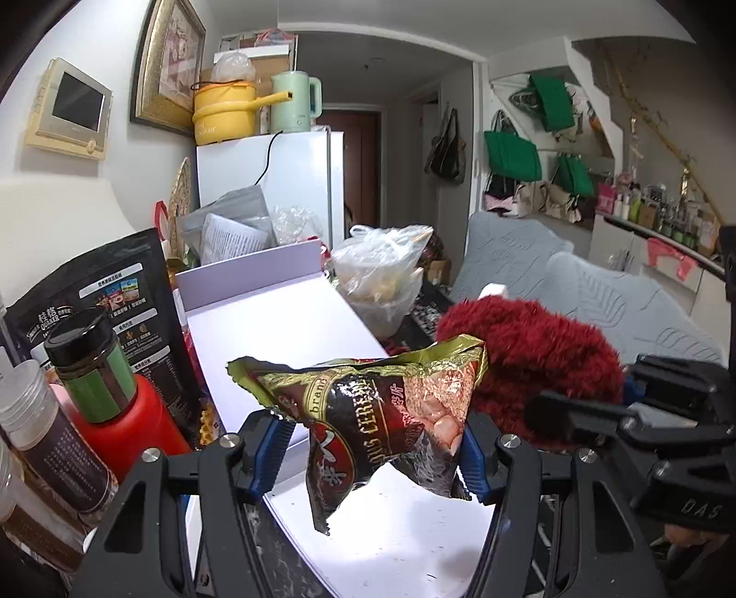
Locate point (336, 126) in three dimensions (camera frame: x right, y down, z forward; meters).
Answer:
(-0.393, -2.444, 3.142)

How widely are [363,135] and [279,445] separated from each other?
4.014m

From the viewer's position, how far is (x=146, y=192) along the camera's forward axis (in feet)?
1.703

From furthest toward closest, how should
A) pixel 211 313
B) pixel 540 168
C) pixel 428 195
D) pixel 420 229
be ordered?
pixel 428 195 > pixel 540 168 > pixel 420 229 > pixel 211 313

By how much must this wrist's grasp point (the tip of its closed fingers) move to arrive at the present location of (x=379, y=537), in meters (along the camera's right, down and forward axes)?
(0.013, 0.190, 0.085)

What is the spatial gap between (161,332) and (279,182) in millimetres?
731

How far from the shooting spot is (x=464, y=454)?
8.0 centimetres

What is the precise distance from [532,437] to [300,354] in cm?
28.1

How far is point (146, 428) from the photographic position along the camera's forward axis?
0.170 meters

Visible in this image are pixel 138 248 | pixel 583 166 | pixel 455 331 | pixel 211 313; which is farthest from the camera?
pixel 583 166

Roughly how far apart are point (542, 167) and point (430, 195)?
112.3 cm

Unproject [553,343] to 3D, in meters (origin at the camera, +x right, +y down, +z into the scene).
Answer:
(0.076, 0.013, 0.097)

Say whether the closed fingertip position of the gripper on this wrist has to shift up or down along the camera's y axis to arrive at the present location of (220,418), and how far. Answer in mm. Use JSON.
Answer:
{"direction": "down", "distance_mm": 78}

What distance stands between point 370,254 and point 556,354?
0.372 metres

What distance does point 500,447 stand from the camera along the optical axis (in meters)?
0.071

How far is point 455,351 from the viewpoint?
0.346ft

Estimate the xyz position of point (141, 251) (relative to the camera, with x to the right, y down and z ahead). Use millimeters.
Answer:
(-250, -67, 236)

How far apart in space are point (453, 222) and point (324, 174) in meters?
1.563

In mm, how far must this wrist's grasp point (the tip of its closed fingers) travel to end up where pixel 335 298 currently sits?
292

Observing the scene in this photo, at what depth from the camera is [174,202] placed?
0.431 m

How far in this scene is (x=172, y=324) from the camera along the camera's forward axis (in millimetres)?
277

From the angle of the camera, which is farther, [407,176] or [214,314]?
[407,176]

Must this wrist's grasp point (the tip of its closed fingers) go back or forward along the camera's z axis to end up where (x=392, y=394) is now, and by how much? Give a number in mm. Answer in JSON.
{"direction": "back", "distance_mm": 47}

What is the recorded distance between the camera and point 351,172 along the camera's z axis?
3507 millimetres

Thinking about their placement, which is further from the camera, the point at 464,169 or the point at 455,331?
the point at 464,169

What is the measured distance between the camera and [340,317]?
0.393 meters

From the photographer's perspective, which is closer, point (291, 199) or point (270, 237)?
point (270, 237)
